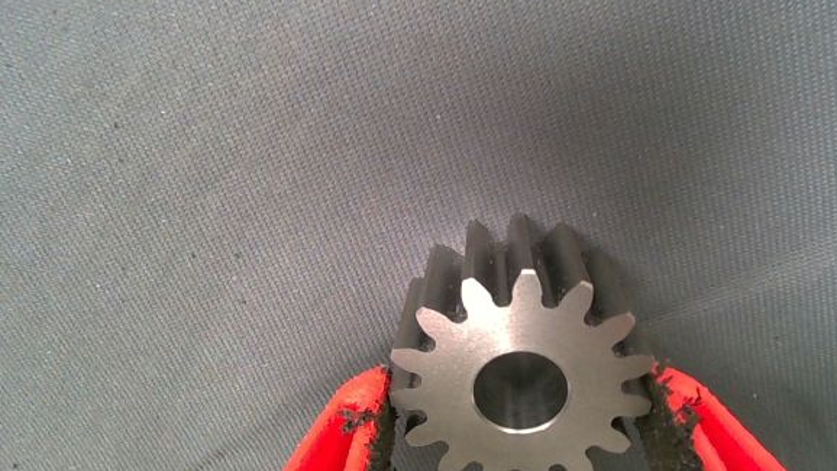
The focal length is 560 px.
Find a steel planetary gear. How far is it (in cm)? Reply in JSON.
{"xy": [513, 371], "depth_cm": 9.5}
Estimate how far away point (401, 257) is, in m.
0.104
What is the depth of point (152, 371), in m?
0.115
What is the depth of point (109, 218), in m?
0.102
